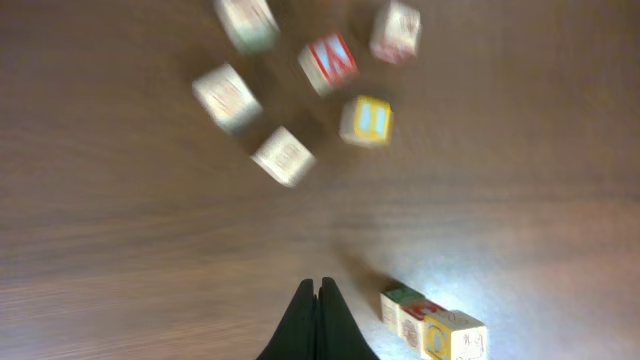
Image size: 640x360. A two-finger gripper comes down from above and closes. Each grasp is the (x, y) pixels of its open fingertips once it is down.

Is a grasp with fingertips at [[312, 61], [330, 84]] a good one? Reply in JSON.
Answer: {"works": false, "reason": "too_narrow"}

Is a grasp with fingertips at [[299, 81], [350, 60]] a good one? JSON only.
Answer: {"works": true}

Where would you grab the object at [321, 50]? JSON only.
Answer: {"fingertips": [[277, 63], [368, 73]]}

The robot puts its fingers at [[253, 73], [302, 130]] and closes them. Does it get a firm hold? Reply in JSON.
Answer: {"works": false, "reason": "misses"}

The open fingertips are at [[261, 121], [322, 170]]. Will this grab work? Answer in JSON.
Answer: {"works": true}

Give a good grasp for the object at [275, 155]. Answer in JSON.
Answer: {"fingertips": [[257, 137], [304, 181]]}

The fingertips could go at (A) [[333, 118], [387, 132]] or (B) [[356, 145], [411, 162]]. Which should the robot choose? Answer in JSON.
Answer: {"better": "A", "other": "finger_hits_object"}

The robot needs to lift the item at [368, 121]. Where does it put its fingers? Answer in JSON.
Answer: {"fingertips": [[334, 158], [385, 93]]}

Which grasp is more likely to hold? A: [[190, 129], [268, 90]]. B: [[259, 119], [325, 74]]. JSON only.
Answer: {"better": "A", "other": "finger_hits_object"}

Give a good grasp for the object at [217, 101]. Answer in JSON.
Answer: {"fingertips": [[199, 123], [255, 88]]}

